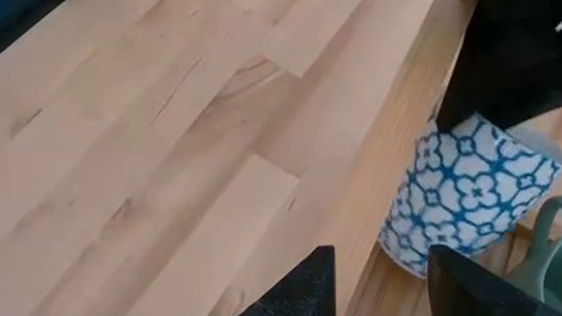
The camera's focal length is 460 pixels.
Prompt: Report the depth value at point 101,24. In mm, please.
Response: 389 millimetres

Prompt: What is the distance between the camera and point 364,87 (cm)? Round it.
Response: 38 centimetres

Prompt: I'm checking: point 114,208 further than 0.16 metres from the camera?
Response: yep

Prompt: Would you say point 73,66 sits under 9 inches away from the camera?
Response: nope

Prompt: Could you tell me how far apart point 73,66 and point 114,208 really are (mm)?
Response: 120 millimetres

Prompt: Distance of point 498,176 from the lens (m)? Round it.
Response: 0.23 metres

